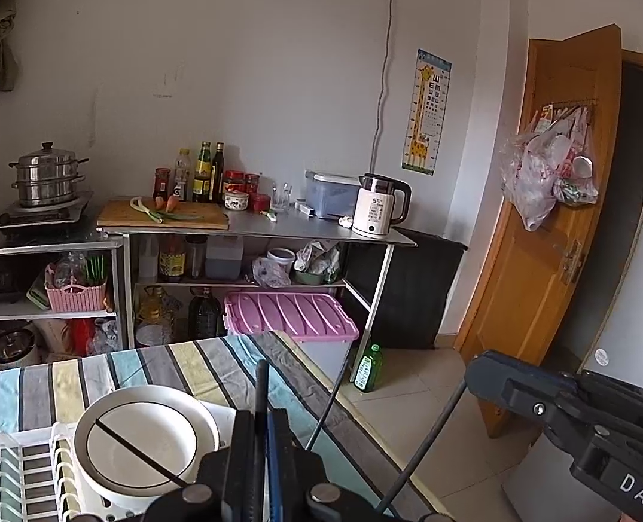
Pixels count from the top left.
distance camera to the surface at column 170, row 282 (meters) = 1.4
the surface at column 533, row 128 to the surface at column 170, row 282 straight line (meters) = 1.8
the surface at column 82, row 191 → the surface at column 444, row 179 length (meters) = 1.8
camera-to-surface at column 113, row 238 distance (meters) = 1.0
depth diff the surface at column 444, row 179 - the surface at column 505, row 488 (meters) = 0.9
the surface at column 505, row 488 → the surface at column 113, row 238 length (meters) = 1.7
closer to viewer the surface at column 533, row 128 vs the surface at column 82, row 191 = surface at column 82, row 191
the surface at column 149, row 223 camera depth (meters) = 1.1
